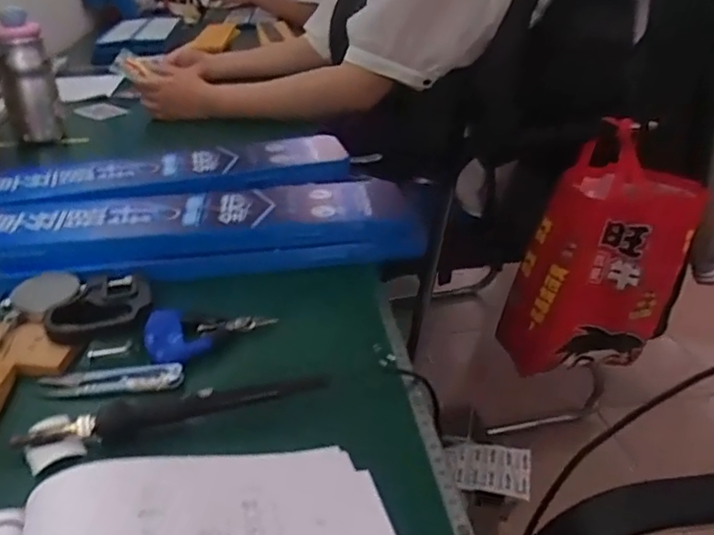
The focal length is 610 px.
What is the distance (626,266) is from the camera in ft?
3.494

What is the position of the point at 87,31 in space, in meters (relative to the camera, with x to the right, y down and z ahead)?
(-0.955, -0.833, 2.036)

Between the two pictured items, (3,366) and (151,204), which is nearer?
(3,366)

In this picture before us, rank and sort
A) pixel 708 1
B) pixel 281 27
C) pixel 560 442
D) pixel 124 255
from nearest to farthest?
pixel 124 255 → pixel 708 1 → pixel 560 442 → pixel 281 27

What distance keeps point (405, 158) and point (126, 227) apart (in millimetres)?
605

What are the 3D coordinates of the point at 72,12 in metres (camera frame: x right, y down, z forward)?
(-0.970, -0.869, 1.957)

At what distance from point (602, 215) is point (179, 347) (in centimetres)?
81.4

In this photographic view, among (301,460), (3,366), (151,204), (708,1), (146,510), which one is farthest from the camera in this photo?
(708,1)

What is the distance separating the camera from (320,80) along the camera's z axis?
95.0 cm

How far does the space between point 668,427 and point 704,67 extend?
30.81 inches

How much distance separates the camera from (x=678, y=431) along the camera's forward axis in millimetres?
1457

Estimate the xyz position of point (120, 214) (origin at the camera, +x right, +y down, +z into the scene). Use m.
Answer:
(-0.231, -0.051, 0.568)

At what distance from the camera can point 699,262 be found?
4.000ft

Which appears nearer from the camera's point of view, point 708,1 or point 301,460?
point 301,460

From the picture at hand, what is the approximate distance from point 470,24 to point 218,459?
32.40 inches

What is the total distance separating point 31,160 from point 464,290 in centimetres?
122.9

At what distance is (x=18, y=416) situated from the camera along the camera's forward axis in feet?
1.277

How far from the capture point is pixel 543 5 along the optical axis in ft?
4.306

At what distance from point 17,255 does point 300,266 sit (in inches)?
10.03

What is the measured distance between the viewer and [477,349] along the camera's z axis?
174.3 cm

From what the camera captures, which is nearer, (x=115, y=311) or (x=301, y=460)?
(x=301, y=460)

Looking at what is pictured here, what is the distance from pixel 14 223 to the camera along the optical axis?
549mm

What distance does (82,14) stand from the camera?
6.617 ft
